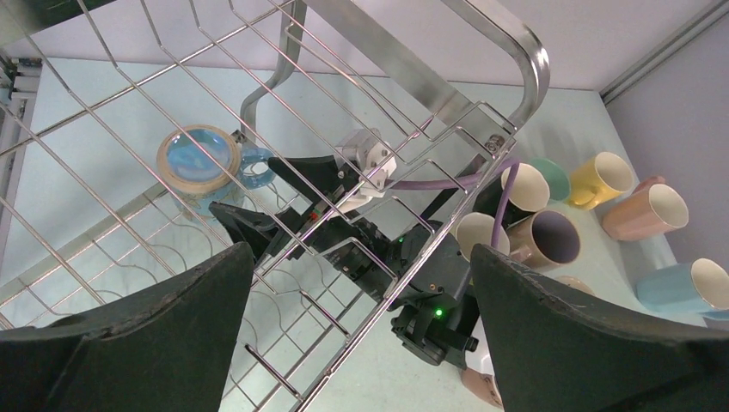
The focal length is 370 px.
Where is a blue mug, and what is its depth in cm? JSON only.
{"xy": [204, 186], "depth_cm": 38.5}
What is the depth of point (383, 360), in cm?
52.0
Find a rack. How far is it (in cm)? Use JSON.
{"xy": [113, 253], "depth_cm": 44.1}
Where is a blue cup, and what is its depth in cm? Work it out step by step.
Location: (684, 287)
Opposite edges: (682, 263), (682, 312)
Size in pixels = 312 - 263 = 49 px
True size ≈ 8.3 cm
Distance from the camera = focal length * true size / size in pixels = 370 * 8.3 / 49 = 62.7 cm
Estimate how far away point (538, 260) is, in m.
0.521
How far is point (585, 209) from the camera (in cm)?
69.6
